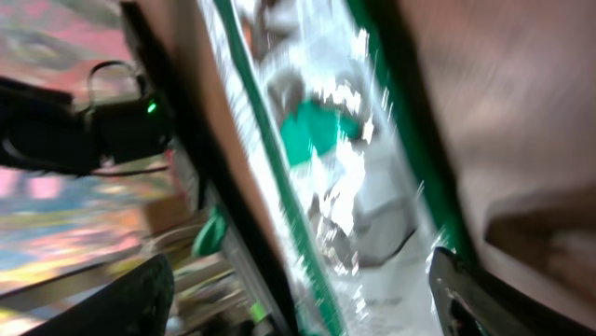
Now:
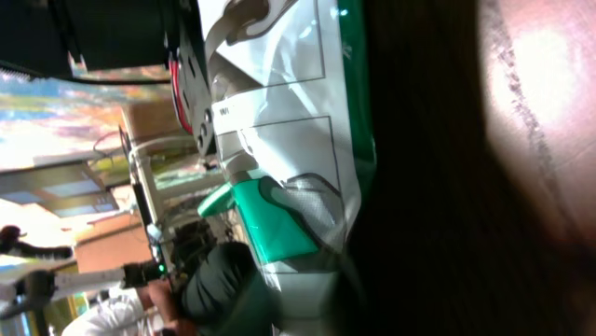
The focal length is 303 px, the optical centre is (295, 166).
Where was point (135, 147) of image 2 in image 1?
[151, 242]
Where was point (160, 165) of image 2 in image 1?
[175, 262]
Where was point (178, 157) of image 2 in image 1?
[188, 247]
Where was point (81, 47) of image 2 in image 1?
[109, 150]
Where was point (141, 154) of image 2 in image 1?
[156, 249]
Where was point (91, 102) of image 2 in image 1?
[108, 208]
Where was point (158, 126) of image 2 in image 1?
[171, 220]
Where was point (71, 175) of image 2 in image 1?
[88, 281]
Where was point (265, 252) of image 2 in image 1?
moved
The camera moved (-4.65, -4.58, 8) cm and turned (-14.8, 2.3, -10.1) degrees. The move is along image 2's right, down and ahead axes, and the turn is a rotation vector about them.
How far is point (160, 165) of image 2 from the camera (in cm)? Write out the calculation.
Match in image 1: (175, 262)
Lens distortion: small
With the camera's turn undone = (175, 262) rotated by (14.8, -2.3, 10.1) degrees = (158, 159)
Shift in y = 159 - 165 = -6 px, too small to triangulate
Estimated depth ~ 129.2 cm
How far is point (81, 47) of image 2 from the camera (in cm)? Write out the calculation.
Match in image 1: (109, 150)
Lens distortion: small
With the camera's turn undone = (109, 150) rotated by (14.8, -2.3, 10.1) degrees = (92, 30)
Shift in y = 30 - 47 = -17 px
Pixels from centre = 30 - 166 = -136 px
Depth = (focal length * move down - pixels from centre * move ahead) / shift = (303 * (-4.58) - (-136) * 8) / (-17) = (-1387.74 - (-1088)) / (-17) = -299.74 / (-17) = 17.6 cm
